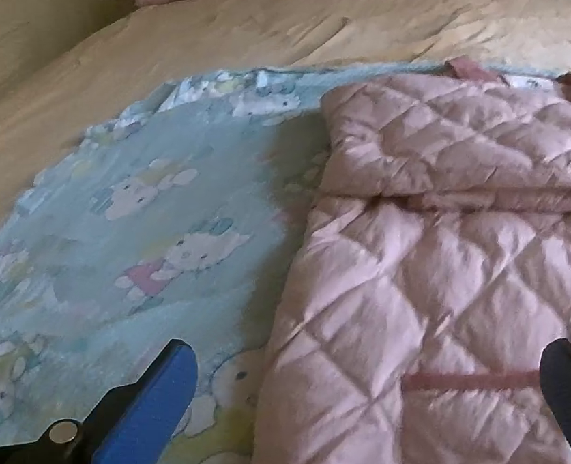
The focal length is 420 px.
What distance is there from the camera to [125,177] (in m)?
0.498

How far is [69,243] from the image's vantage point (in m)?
0.423

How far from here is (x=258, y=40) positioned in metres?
0.828

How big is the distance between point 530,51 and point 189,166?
26.27 inches

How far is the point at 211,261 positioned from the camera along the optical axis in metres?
0.365

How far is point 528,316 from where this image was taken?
0.239m

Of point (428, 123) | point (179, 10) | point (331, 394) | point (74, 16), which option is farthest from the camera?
point (74, 16)

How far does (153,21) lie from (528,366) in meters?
1.283

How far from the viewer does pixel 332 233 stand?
0.326 metres

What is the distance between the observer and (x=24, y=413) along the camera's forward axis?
274 mm

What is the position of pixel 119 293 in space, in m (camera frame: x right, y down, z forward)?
(-0.150, 0.053, 0.353)

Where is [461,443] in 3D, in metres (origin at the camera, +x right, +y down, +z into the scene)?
(0.090, 0.115, 0.191)

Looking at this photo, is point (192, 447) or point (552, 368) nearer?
point (552, 368)

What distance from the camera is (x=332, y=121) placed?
42.6 centimetres

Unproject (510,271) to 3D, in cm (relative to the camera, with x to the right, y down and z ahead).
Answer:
(16.0, 2.9, 26.9)

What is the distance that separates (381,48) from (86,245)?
0.591 meters

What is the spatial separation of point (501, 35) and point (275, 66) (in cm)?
48.0

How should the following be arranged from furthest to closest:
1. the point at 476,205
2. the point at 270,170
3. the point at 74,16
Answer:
the point at 74,16 → the point at 270,170 → the point at 476,205

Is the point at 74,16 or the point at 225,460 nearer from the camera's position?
the point at 225,460

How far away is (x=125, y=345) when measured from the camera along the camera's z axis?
30.7 centimetres

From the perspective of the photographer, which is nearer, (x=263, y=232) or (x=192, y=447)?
(x=192, y=447)

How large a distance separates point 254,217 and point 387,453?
0.257m

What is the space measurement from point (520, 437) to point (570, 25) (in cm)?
109.1
